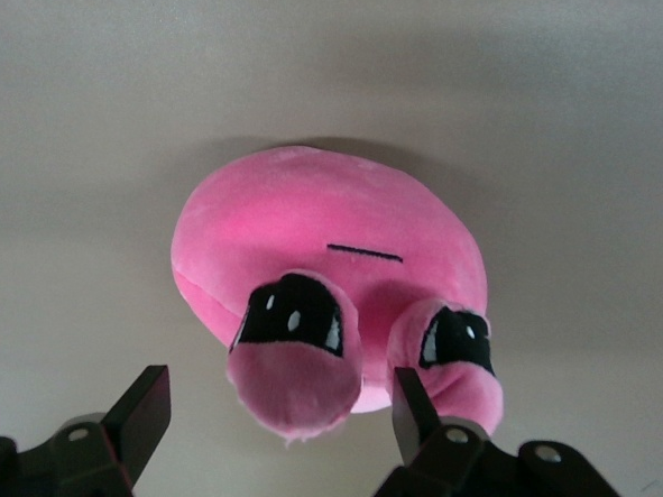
How far off is the toy at pixel (316, 221) from the fingertips in each gripper direction in centimetres? Answer: 1.4 centimetres right / 6.4 centimetres up / 3.7 centimetres forward.
